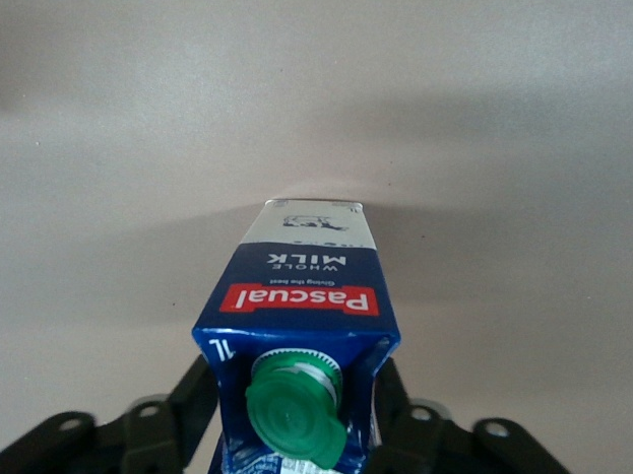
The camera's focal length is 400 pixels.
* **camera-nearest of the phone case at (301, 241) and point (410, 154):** Phone case not visible.
* **pixel of the carton:** (306, 286)
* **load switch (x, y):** Not in frame.
